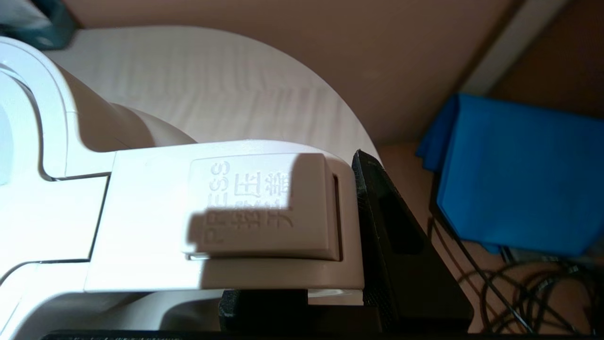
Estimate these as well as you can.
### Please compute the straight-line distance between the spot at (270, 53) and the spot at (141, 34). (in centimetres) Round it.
20cm

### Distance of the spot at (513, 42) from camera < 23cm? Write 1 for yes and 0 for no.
0

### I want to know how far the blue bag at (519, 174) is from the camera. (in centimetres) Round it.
50cm

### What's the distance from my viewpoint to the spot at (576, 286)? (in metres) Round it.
0.51m

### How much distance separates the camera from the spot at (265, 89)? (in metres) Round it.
0.36m

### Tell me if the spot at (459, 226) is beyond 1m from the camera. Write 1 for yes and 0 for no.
0

